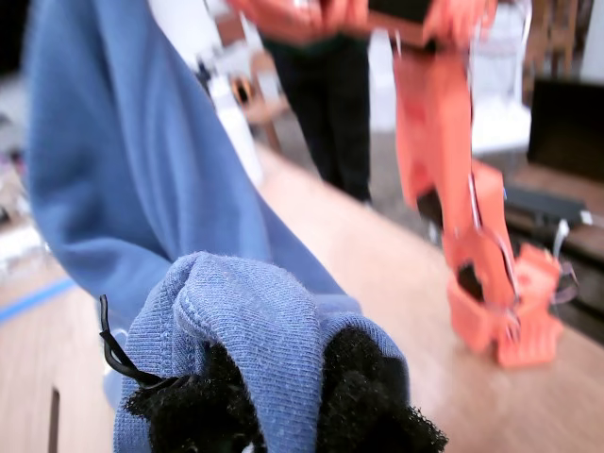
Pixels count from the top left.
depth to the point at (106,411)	0.437 m
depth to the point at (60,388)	0.484 m
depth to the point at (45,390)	0.487 m
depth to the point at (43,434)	0.429 m
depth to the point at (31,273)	0.749 m
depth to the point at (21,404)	0.475 m
